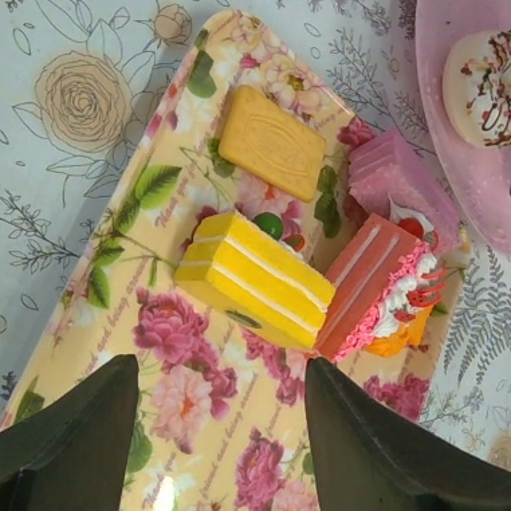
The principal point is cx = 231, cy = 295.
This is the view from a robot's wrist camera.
[request] With axes x right, y down, z forward, give the vector in mm that goes from the camera to the yellow cake.
[reply] [11, -7, 236]
